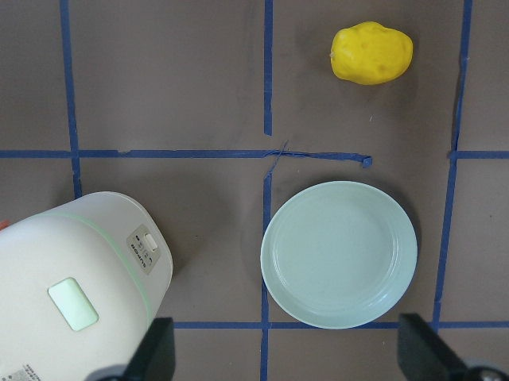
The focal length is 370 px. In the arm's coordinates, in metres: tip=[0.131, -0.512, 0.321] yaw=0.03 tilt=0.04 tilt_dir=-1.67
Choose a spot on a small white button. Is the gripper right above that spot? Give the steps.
Small white button: pixel (149, 238)
Where the gripper would land: (267, 203)
Error right in the image ≈ -0.134 m
Error up in the image ≈ -0.025 m
Image right, in the arm's axes = (cos(yaw), sin(yaw)) = (cos(0.03), sin(0.03)) = (1.000, 0.030)
Image up, in the arm's axes = (-sin(yaw), cos(yaw)) = (-0.030, 1.000)
Move = error right × image right + error up × image up = -0.134 × (1.000, 0.030) + (-0.025) × (-0.030, 1.000) = (-0.133, -0.029) m
New position = tip + move = (0.131, -0.512) + (-0.133, -0.029) = (-0.002, -0.541) m
Distance to move = √((-0.133)² + (-0.029)²) = 0.136 m
Lined up (within 0.02 m)? 0.136 ≥ 0.02, so no
